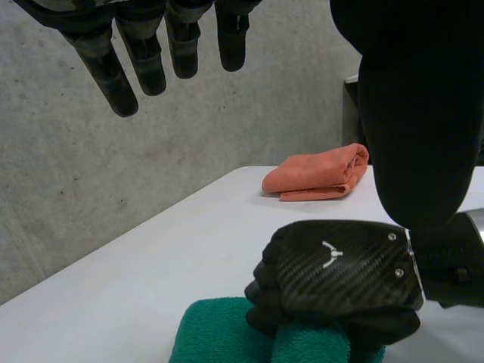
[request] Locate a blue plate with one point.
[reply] I don't see the blue plate anywhere in the frame.
